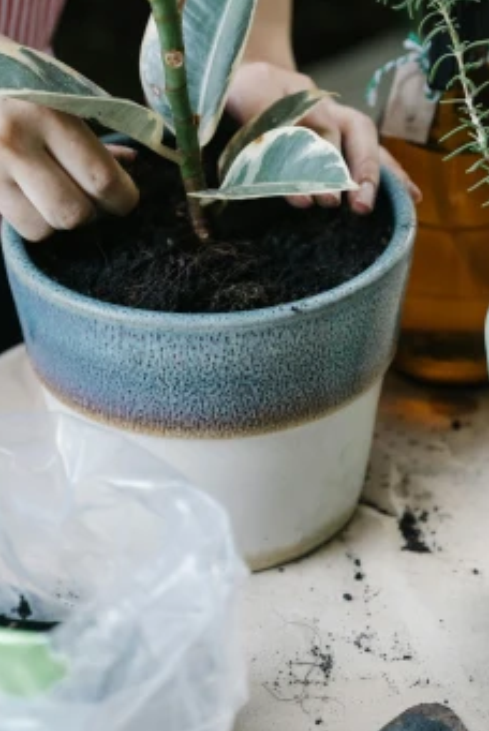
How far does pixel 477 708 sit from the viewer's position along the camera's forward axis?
69cm

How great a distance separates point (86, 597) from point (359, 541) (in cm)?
18

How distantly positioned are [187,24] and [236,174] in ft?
0.31

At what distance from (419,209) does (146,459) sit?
273mm

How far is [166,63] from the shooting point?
2.22 ft

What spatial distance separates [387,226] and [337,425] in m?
0.10

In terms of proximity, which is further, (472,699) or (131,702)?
(472,699)

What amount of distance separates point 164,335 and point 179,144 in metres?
0.10

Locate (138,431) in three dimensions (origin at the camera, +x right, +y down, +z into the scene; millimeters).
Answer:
(-48, 29, 706)

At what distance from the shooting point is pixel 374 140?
0.77 meters

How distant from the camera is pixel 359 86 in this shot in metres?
2.15

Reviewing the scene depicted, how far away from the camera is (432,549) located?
79 cm

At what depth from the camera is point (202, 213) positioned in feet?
2.41

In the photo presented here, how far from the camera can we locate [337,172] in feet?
2.10

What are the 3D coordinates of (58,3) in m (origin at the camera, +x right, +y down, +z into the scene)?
(-0.13, -0.25, 1.04)

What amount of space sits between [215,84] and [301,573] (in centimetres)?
24

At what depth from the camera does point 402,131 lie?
0.84m

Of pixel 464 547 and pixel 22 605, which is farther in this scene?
pixel 464 547

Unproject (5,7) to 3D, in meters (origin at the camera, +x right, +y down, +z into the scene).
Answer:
(-0.15, -0.23, 0.98)

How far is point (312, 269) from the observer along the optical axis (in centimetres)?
72

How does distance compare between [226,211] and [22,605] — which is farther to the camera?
[226,211]
